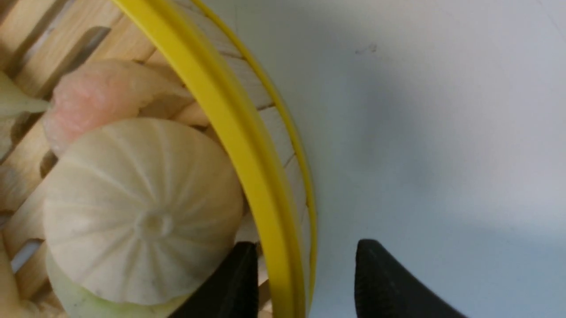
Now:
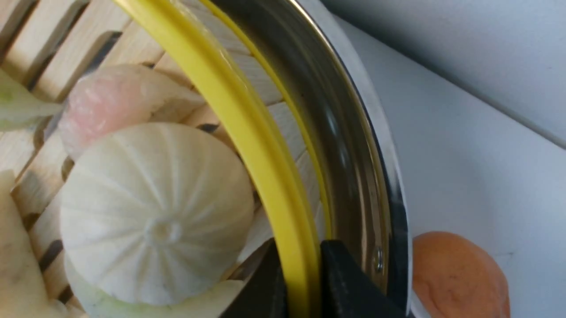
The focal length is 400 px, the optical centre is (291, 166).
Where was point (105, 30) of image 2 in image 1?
moved
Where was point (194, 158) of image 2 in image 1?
moved
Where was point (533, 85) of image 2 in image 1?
out of view
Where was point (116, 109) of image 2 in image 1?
moved
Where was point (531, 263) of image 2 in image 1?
out of view
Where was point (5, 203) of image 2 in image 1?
out of view
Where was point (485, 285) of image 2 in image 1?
out of view
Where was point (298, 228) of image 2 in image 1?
moved
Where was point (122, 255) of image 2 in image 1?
moved
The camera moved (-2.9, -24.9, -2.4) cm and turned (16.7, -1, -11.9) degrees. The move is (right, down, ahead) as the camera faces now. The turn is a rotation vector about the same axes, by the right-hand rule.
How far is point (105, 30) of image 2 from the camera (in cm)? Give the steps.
Match in image 1: it moved, so can't triangulate
Depth ≈ 12.4 cm
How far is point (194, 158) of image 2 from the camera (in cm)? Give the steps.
Match in image 1: it moved, so can't triangulate
Depth ≈ 10.1 cm
